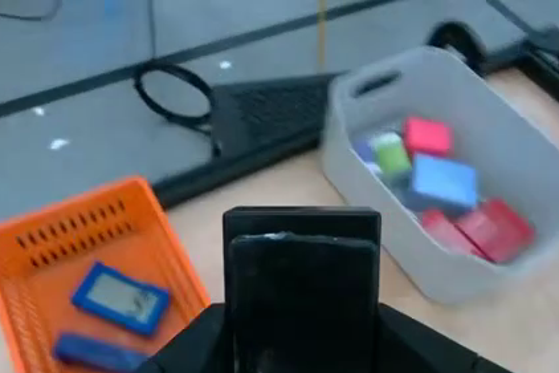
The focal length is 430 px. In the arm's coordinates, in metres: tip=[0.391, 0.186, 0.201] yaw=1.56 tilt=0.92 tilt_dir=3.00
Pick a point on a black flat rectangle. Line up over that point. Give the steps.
Black flat rectangle: at (305, 333)
Where the gripper would land: (296, 318)
Error right in the image ≈ -0.001 m
Error up in the image ≈ -0.009 m
Image right, in the arm's axes = (cos(yaw), sin(yaw)) = (cos(1.56), sin(1.56)) = (0.011, 1.000)
Image up, in the arm's axes = (-sin(yaw), cos(yaw)) = (-1.000, 0.011)
Move = error right * image right + error up * image up = -0.001 * (0.011, 1.000) + (-0.009) * (-1.000, 0.011) = (0.009, -0.001) m
Goal = tip + move = (0.391, 0.186) + (0.009, -0.001) = (0.400, 0.185) m
Distance to move = sqrt(0.009^2 + (-0.001)^2) = 0.009 m
Already lined up (within 0.02 m)? 0.009 < 0.02, so yes
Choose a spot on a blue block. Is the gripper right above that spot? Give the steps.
Blue block: at (97, 351)
Where the gripper would land: (296, 318)
Error right in the image ≈ -0.083 m
Error up in the image ≈ 0.045 m (measured parallel to the ground, though from here the point appears below the landing spot)
Image right, in the arm's axes = (cos(yaw), sin(yaw)) = (cos(1.56), sin(1.56)) = (0.011, 1.000)
Image up, in the arm's axes = (-sin(yaw), cos(yaw)) = (-1.000, 0.011)
Move = error right * image right + error up * image up = -0.083 * (0.011, 1.000) + 0.045 * (-1.000, 0.011) = (-0.046, -0.083) m
Goal = tip + move = (0.391, 0.186) + (-0.046, -0.083) = (0.345, 0.103) m
Distance to move = sqrt((-0.046)^2 + (-0.083)^2) = 0.095 m
Lined up (within 0.02 m)? 0.095 >= 0.02, so no
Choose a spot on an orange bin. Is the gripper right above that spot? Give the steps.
Orange bin: at (49, 290)
Where the gripper would land: (296, 318)
Error right in the image ≈ -0.131 m
Error up in the image ≈ 0.097 m
Image right, in the arm's axes = (cos(yaw), sin(yaw)) = (cos(1.56), sin(1.56)) = (0.011, 1.000)
Image up, in the arm's axes = (-sin(yaw), cos(yaw)) = (-1.000, 0.011)
Move = error right * image right + error up * image up = -0.131 * (0.011, 1.000) + 0.097 * (-1.000, 0.011) = (-0.098, -0.130) m
Goal = tip + move = (0.391, 0.186) + (-0.098, -0.130) = (0.293, 0.056) m
Distance to move = sqrt((-0.098)^2 + (-0.130)^2) = 0.163 m
Lined up (within 0.02 m)? 0.163 >= 0.02, so no
